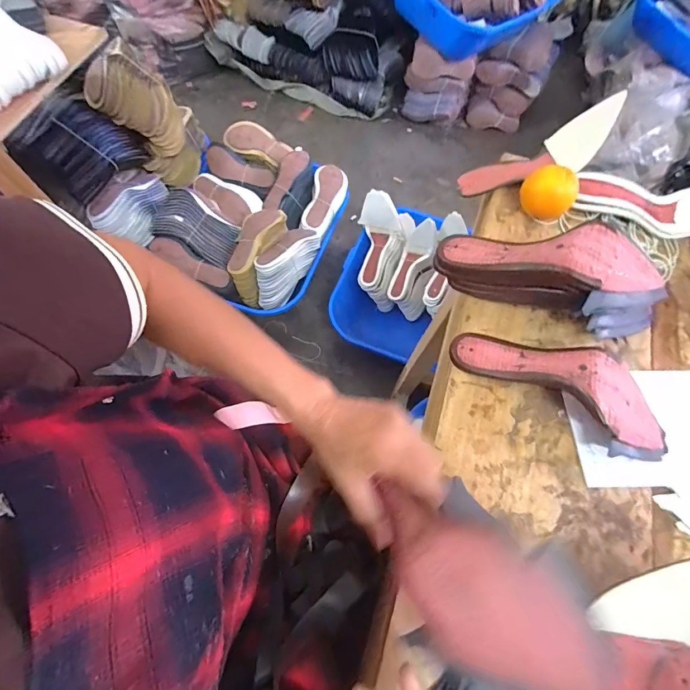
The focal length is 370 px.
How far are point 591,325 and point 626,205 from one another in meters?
0.25

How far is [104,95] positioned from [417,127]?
1.26 m

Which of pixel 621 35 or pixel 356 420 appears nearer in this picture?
pixel 356 420

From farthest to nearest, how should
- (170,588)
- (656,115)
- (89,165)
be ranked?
(656,115) > (89,165) > (170,588)

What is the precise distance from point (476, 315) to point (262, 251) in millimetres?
763

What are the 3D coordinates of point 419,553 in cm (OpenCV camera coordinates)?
(5.1, 14.2, 25.1)

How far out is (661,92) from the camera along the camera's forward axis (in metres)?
1.38

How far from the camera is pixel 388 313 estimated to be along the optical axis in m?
1.28

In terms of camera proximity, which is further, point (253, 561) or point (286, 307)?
point (286, 307)

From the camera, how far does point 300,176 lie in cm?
113.2

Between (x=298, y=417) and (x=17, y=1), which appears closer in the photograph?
(x=298, y=417)

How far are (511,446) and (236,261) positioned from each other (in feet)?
2.91

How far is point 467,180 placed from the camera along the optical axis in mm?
566

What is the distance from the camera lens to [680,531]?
374 mm

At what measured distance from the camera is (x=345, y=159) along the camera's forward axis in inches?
62.07

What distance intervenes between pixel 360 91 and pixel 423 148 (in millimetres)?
373

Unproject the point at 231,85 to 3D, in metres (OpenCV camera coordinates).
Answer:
(-0.541, -1.245, 1.760)

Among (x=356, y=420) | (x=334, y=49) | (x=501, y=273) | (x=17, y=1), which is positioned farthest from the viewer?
(x=334, y=49)

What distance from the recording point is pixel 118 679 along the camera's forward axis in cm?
16.2

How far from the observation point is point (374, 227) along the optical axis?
3.797 feet

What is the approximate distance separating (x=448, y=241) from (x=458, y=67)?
148.2 centimetres

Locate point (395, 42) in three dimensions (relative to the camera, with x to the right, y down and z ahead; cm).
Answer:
(22.9, -137.4, 166.7)

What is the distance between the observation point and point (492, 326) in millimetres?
460
